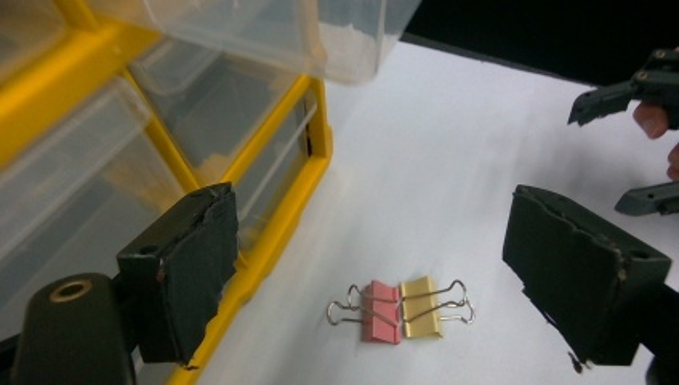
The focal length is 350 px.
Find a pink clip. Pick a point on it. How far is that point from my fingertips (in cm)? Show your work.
Where the fingertips would meet: pixel (368, 216), depth ≈ 11.4 cm
Pink clip: pixel (380, 294), depth ≈ 26.0 cm
Ahead = object depth - fingertip depth = 26.0 - 11.4 = 14.6 cm
Right of the fingertips ≈ 2.1 cm
Down from the fingertips ≈ 6.8 cm
Total distance = sqrt(ahead^2 + right^2 + down^2) = sqrt(14.6^2 + 2.1^2 + 6.8^2) = 16.2 cm
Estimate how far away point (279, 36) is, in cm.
8.7
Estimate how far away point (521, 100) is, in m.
0.397
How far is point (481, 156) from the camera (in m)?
0.354
